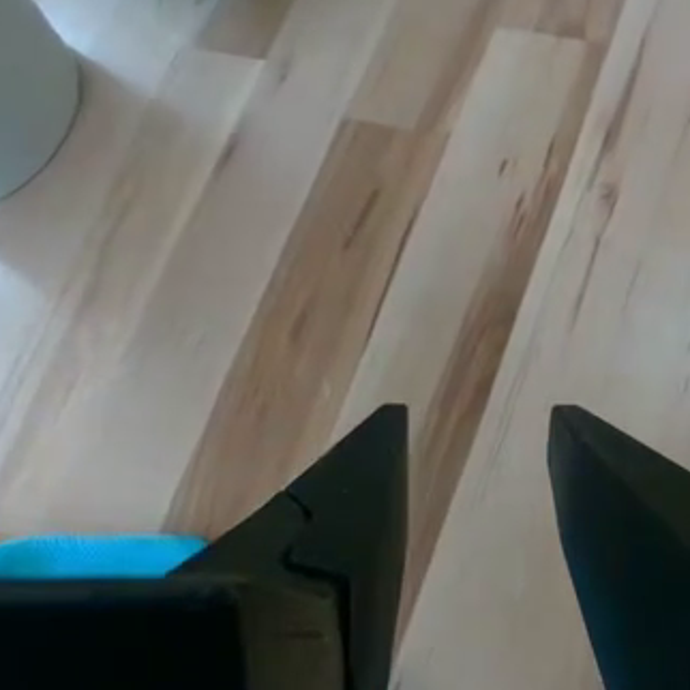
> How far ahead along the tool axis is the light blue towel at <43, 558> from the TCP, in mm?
78
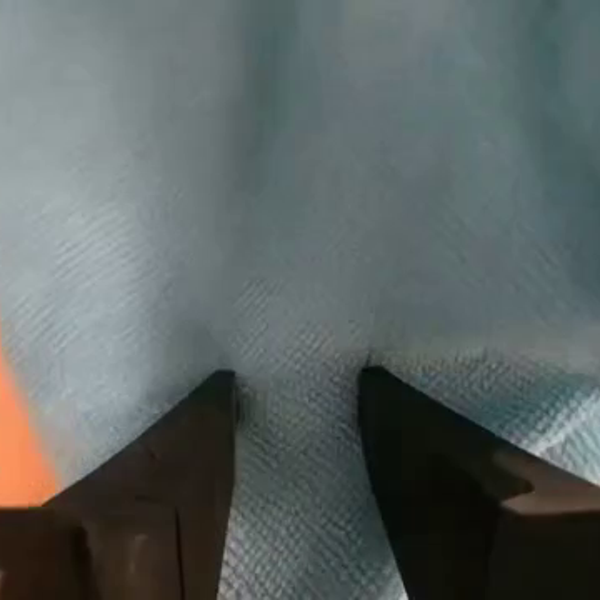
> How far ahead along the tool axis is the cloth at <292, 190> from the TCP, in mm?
16
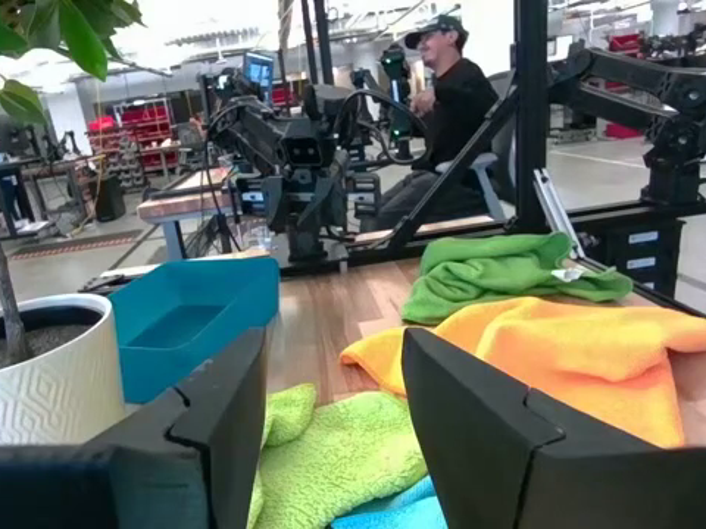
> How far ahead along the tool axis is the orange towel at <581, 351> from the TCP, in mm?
266
